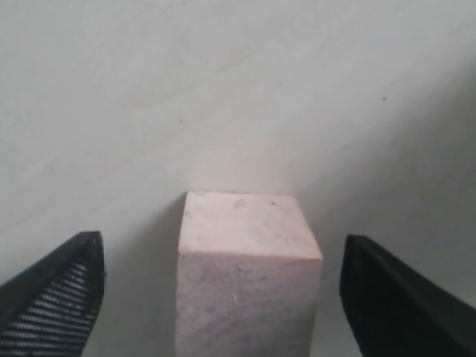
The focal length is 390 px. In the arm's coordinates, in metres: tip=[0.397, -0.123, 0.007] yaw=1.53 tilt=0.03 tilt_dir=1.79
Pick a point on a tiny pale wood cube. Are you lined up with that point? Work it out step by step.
Tiny pale wood cube: at (245, 272)
Where the gripper would land: (228, 262)
Gap right in the picture ≈ 0.003 m
Gap up in the picture ≈ 0.010 m (measured in the arm's xy plane; from this camera angle, the point appears below the landing spot)
Picture right, in the arm's axes = (cos(yaw), sin(yaw)) = (cos(1.53), sin(1.53)) = (0.041, 0.999)
Picture up, in the arm's axes = (-sin(yaw), cos(yaw)) = (-0.999, 0.041)
Move = gap right * picture right + gap up * picture up = 0.003 * (0.041, 0.999) + 0.010 * (-0.999, 0.041) = (-0.010, 0.003) m
Goal = tip + move = (0.397, -0.123) + (-0.010, 0.003) = (0.387, -0.120) m
Distance to move = sqrt((-0.010)^2 + 0.003^2) = 0.010 m
Lined up (within 0.02 m)? 0.010 < 0.02, so yes
